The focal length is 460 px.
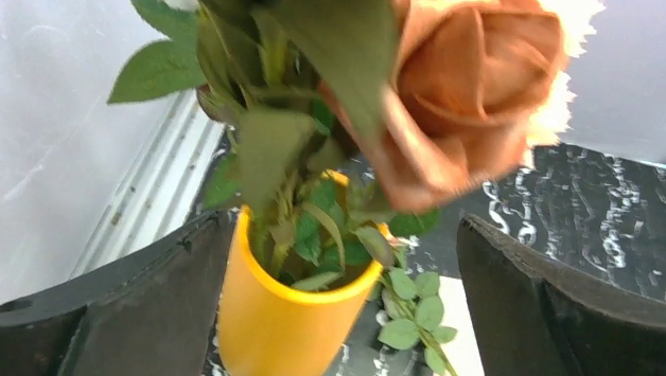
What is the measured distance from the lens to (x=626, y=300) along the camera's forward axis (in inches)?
3.12

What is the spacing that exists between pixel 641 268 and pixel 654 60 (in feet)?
0.924

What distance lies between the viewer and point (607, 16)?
543mm

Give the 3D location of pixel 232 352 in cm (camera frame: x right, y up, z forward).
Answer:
(-8.2, -13.6, 38.7)

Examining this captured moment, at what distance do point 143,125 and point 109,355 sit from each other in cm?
58.7

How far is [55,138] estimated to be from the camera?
0.427 m

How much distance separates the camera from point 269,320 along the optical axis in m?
0.279

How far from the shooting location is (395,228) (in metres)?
0.241

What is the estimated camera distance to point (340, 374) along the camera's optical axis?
489 mm

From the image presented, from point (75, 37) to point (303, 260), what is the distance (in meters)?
0.316

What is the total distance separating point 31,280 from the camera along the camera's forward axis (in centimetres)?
45.4

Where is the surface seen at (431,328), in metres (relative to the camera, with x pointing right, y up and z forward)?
(0.108, -0.154, 0.504)

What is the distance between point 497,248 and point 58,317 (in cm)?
9.2

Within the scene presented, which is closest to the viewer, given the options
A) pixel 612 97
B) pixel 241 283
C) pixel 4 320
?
pixel 4 320

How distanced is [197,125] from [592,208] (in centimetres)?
58.5

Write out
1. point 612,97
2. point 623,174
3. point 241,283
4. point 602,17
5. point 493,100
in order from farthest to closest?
1. point 623,174
2. point 612,97
3. point 602,17
4. point 241,283
5. point 493,100

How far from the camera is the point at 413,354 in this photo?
511mm

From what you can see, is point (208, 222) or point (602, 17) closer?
point (208, 222)

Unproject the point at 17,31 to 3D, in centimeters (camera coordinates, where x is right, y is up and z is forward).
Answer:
(-23.4, 11.7, 34.0)

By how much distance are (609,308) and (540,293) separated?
16 mm

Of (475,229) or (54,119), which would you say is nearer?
(475,229)

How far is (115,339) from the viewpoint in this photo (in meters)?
0.082

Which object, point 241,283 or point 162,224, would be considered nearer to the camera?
point 241,283
